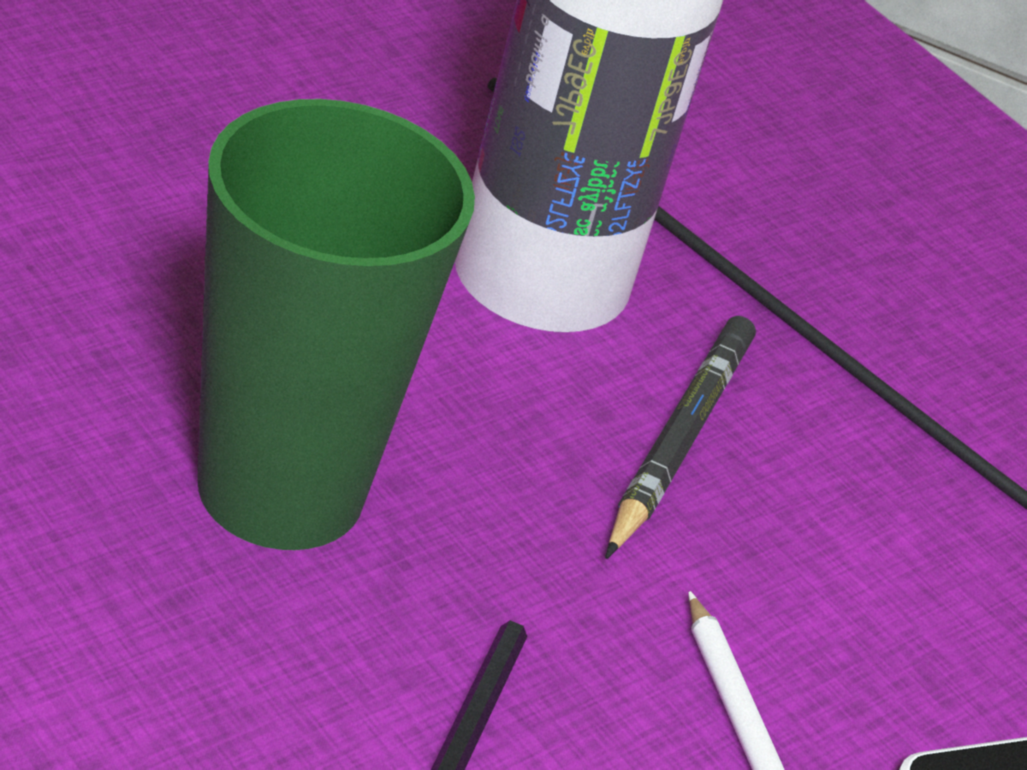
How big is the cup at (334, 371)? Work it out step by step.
True size ≈ 12.6 cm
Edge pixels: (329, 542), (344, 101)
Size in the image = √((344 - 329)² + (542 - 101)²) = 441 px
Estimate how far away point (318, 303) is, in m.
0.579
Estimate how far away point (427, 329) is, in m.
0.613
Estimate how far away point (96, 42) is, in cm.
81.3
